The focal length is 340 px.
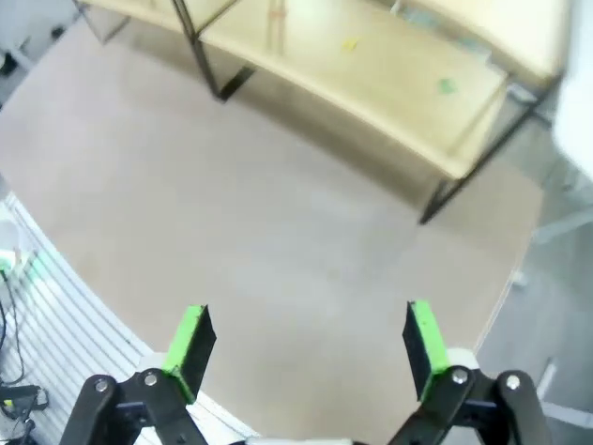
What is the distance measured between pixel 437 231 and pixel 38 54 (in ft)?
9.057

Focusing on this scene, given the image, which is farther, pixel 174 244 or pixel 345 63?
pixel 174 244

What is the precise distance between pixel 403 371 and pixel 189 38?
57.0 cm

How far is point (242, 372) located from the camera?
0.452 meters

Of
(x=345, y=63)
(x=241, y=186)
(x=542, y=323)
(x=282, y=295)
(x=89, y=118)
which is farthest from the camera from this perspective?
(x=542, y=323)

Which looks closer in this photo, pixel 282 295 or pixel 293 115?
pixel 282 295

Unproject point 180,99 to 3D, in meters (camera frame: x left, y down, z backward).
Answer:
(0.215, -0.228, -0.575)

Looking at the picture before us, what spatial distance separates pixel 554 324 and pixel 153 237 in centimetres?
166.2

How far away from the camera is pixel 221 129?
553 millimetres

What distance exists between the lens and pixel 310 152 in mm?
532

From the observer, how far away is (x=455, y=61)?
382 mm

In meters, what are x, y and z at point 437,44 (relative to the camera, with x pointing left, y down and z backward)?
(-0.193, -0.244, -0.390)

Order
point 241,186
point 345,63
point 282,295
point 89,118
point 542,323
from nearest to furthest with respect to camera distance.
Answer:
point 345,63 < point 282,295 < point 241,186 < point 89,118 < point 542,323

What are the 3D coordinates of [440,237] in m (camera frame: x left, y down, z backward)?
(-0.221, 0.022, -0.487)

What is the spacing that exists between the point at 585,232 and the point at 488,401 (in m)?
1.905

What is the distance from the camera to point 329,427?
0.424 m

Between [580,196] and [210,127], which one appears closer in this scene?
[210,127]

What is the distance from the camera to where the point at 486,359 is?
1.194m

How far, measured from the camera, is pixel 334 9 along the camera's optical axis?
412 mm

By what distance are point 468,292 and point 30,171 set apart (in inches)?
34.34

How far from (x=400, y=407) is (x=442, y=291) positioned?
0.185m

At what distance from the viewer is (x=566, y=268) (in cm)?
126.4

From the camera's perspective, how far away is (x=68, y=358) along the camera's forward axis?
59.0cm
